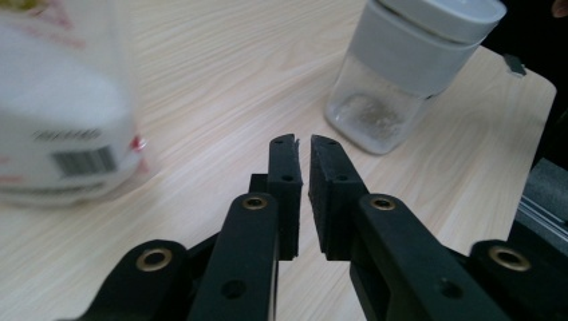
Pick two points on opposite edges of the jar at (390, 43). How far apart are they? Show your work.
Actual size ≈ 7.3 cm
Endpoints: (361, 20), (446, 87)
Apparent size = √((446 − 361)² + (87 − 20)²) = 108 px
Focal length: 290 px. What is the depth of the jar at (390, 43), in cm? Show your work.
Distance = focal length × actual size / apparent size = 290 × 7.3 / 108 = 19.6 cm
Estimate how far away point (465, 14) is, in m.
0.157
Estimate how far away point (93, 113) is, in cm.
12.8
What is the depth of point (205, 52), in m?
0.293
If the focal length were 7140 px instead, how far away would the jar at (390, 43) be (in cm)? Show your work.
Distance = focal length × actual size / apparent size = 7140 × 7.3 / 108 = 482.6 cm
